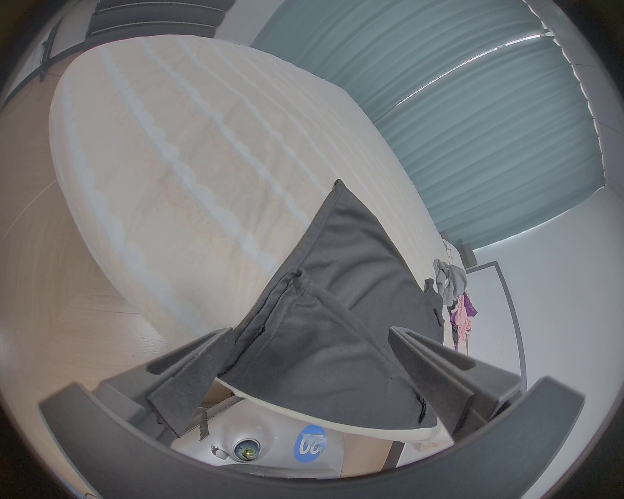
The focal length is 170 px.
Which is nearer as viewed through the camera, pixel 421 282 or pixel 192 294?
pixel 192 294

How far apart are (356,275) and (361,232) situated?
0.268ft

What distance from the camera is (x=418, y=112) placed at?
1054 mm

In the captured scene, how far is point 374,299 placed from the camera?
0.820 ft

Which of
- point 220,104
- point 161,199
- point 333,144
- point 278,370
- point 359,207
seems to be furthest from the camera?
point 333,144

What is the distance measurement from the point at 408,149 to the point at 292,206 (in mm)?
1659

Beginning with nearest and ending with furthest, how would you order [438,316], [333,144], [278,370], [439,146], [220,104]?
[278,370] < [220,104] < [333,144] < [438,316] < [439,146]

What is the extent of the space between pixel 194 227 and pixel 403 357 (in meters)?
0.17

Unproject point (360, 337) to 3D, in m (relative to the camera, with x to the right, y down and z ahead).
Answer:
(0.063, 0.115, 0.203)

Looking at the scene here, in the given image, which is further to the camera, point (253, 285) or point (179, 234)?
point (253, 285)

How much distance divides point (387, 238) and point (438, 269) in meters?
0.55

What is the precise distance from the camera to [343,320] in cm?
19.0

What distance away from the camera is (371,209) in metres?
0.35

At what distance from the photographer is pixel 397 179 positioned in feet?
2.36

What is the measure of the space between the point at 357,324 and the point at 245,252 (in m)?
0.16

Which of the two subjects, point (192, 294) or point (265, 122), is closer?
point (192, 294)

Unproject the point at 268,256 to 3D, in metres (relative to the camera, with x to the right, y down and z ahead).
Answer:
(-0.041, 0.007, 0.156)

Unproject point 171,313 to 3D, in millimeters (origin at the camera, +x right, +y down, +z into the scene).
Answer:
(-99, 45, 94)

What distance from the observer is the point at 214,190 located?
0.14m

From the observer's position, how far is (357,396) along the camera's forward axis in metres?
0.17

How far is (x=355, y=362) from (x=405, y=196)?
74.1 cm

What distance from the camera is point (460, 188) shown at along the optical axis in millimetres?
1272

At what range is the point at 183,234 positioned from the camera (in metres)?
0.11
